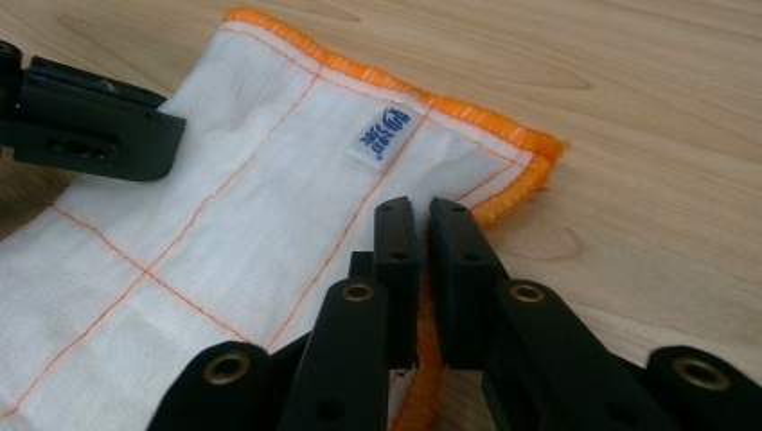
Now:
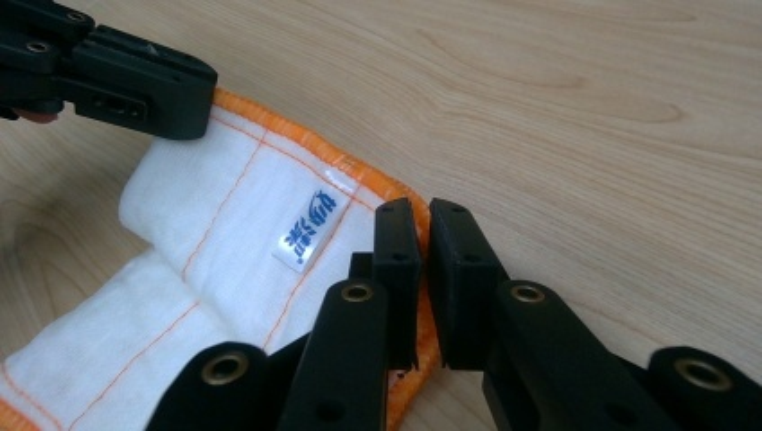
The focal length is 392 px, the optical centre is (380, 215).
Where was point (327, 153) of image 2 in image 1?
moved
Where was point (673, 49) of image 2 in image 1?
[566, 131]
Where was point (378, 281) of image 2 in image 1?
on the gripper
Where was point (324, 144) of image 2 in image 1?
moved
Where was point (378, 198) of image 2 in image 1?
moved
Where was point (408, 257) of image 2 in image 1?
on the gripper
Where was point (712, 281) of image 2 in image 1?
out of view
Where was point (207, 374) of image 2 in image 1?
on the gripper
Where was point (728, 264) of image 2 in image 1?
out of view
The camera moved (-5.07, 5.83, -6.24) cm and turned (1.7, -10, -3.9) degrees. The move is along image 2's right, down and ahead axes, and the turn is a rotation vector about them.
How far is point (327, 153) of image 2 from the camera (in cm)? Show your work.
Match in image 1: it moved, so can't triangulate
Estimated depth ≈ 11.3 cm
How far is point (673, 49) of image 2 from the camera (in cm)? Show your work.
Match in image 1: (566, 131)
Lens distortion: small
Corrected for the turn = (566, 131) rotated by (-1.7, 10, 3.9) degrees = (663, 151)
Disparity in y = 151 - 49 = 102 px
Pixels from centre = 151 - 215 = -64 px
Depth = (focal length * move down - pixels from centre * move ahead) / disparity = (392 * 5.83 - (-64) * (-6.24)) / 102 = (2285.36 - 399.36) / 102 = 1886 / 102 = 18.5 cm
